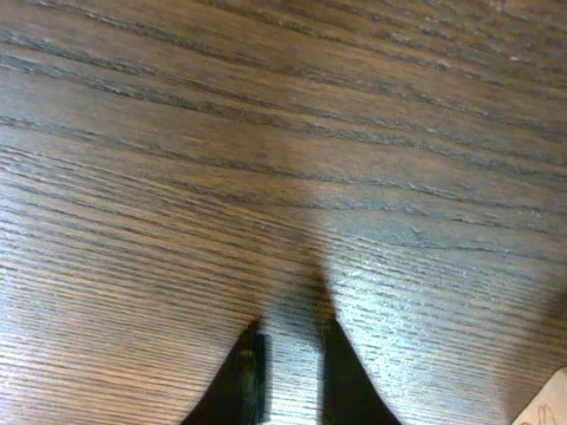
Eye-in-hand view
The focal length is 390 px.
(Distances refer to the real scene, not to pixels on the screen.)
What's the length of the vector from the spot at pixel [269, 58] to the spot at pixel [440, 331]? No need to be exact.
About 3 inches.
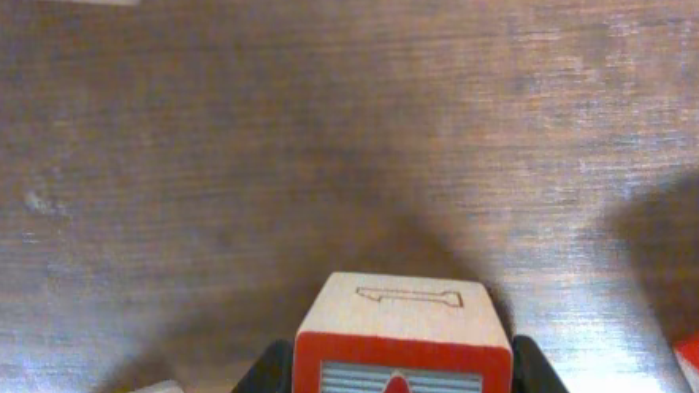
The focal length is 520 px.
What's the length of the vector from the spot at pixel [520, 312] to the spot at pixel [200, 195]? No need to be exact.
About 3 inches.
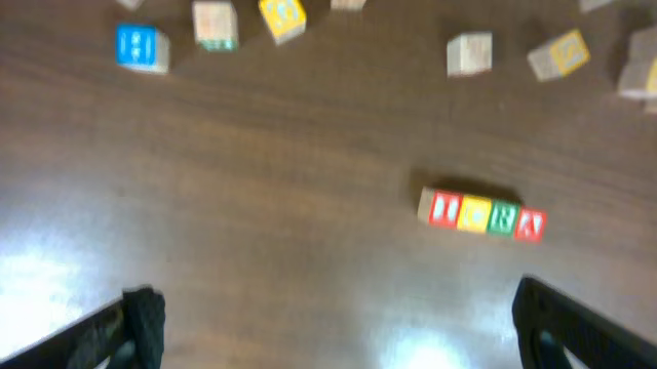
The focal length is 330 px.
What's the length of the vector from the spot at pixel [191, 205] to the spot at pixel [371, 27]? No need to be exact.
About 10 inches.
